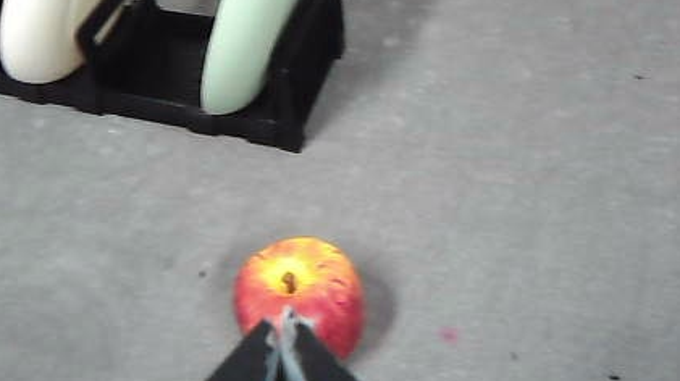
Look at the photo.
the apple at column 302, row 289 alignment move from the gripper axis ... right: 0.8 cm, down: 11.2 cm
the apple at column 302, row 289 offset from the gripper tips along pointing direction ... 22.2 cm
